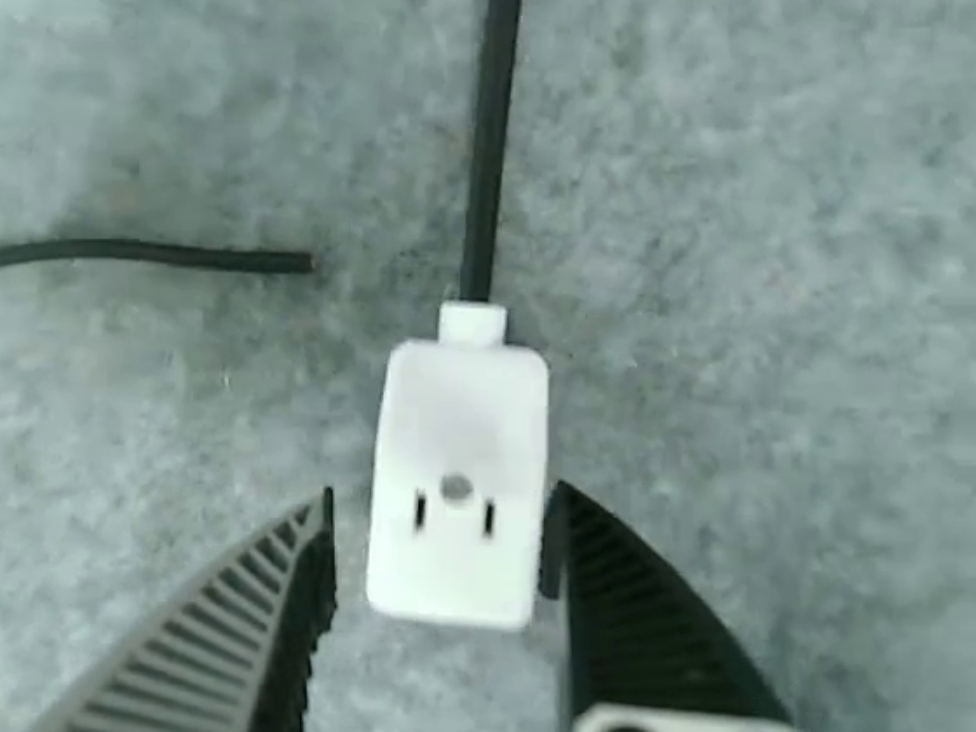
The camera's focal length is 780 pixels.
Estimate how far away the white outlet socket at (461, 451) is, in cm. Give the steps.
Physical size: about 5.6 cm
Endpoints: (447, 622), (474, 303)
Apparent size = sqrt((474 - 447)^2 + (622 - 303)^2) = 320 px
Depth = focal length * physical size / apparent size = 780 * 5.6 / 320 = 13.7 cm
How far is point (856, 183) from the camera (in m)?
0.138
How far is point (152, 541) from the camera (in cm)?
17.6
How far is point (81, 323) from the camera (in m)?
0.165
